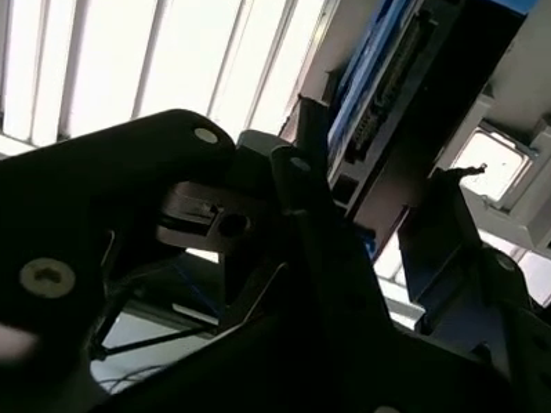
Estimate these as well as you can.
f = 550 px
Please report the distance between the lens and the point at [141, 137]. (in cm) Answer in JSON. -> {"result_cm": 10.2}
Which sits in front relative to the camera, the point at [39, 138] or the point at [449, 39]? Answer in JSON. -> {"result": "point at [449, 39]"}
Check whether the point at [482, 314] lies at a greater depth than the point at [548, 129]. Answer in JSON. -> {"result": false}
Of the point at [44, 343] and the point at [60, 17], which has the smaller depth? Answer in JSON. -> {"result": "point at [44, 343]"}
Quick check: how far is the point at [548, 129] from the point at [44, 343]? (in cm) Answer in JSON. -> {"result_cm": 25.9}
